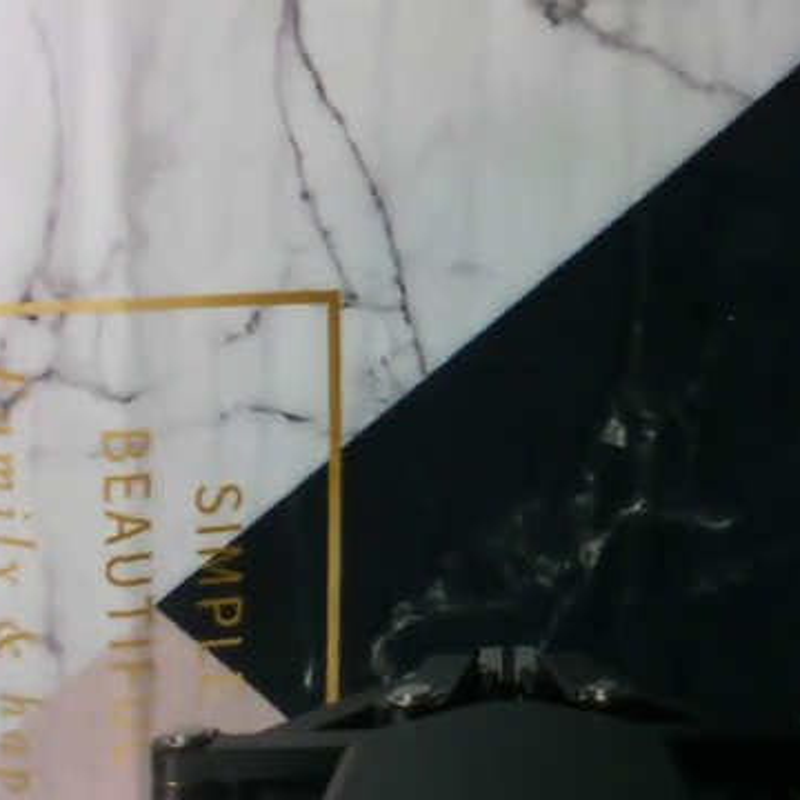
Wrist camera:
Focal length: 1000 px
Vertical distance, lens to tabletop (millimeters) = 437
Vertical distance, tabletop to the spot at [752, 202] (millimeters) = 0
